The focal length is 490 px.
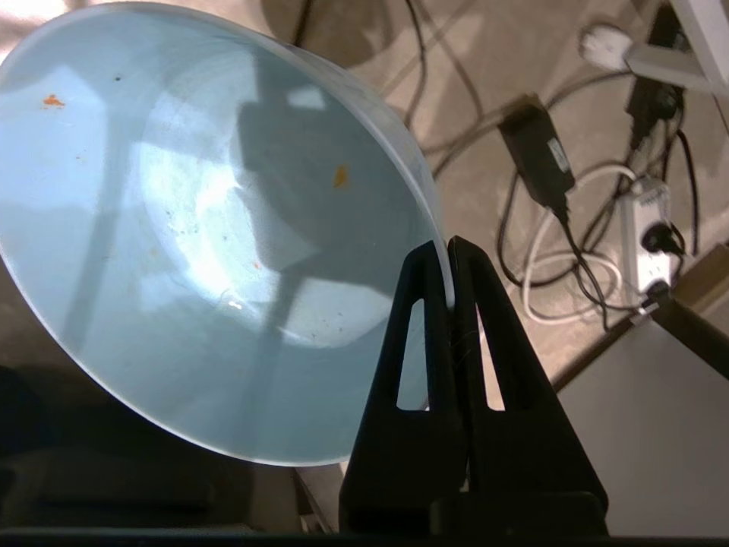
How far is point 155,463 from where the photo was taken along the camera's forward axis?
1.395ft

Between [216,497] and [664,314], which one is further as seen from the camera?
[664,314]

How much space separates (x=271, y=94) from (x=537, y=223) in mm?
551

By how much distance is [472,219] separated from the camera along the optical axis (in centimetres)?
60.6

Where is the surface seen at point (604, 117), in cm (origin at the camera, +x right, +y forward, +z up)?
(29.8, 58.3, 19.4)

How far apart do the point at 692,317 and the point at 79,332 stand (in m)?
0.824

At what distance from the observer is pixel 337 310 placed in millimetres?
181

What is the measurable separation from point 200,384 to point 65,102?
91 mm

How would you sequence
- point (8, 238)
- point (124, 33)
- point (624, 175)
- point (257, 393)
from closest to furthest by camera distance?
point (124, 33)
point (8, 238)
point (257, 393)
point (624, 175)

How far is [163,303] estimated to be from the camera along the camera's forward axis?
6.77 inches

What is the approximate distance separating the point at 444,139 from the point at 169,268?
418mm

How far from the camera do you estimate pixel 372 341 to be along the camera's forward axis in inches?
7.04

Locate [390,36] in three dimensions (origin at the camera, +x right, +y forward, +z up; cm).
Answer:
(2.5, 46.6, 22.7)

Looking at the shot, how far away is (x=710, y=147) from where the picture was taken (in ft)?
2.122

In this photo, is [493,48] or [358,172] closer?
[358,172]

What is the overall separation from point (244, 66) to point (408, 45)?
0.375 meters

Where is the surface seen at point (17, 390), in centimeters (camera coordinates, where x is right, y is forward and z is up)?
(-33.8, 50.2, -11.5)

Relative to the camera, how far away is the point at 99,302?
0.517 ft

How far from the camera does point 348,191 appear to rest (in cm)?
16.5

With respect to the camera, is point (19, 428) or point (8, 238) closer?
point (8, 238)

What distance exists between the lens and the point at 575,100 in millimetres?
558

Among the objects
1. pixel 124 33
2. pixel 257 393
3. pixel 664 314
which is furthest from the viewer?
pixel 664 314

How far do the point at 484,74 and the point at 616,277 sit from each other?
41.4 cm
